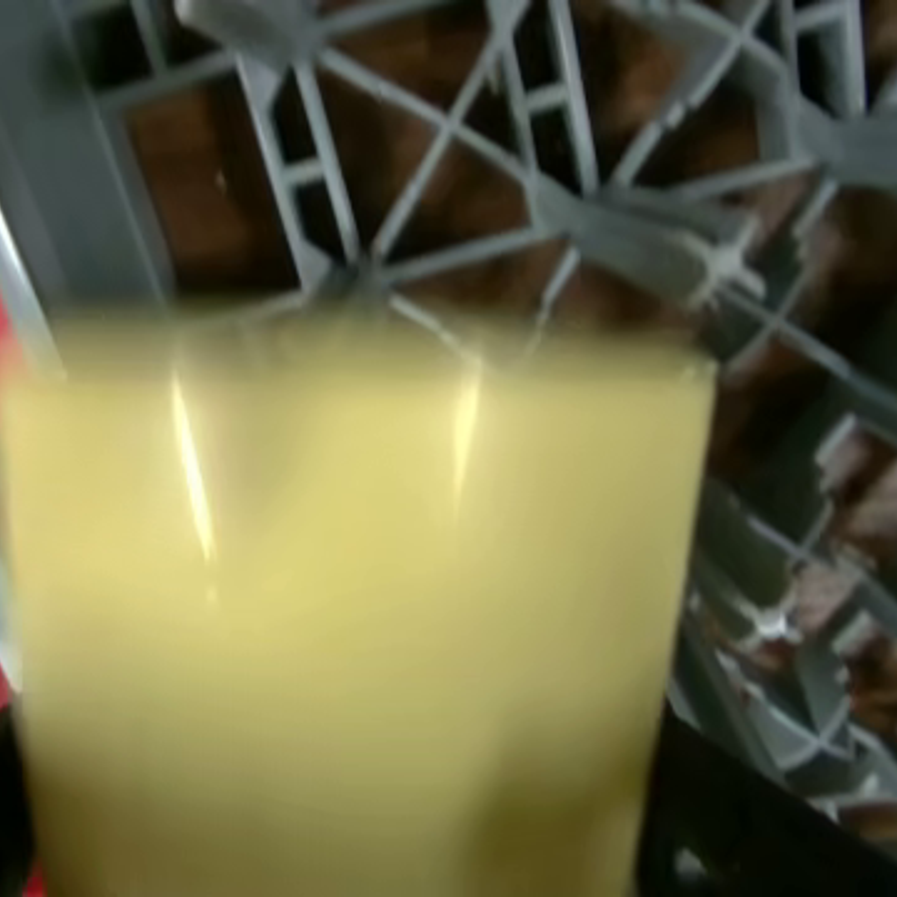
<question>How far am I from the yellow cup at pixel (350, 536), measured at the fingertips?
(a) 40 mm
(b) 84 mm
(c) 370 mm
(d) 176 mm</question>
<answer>a</answer>
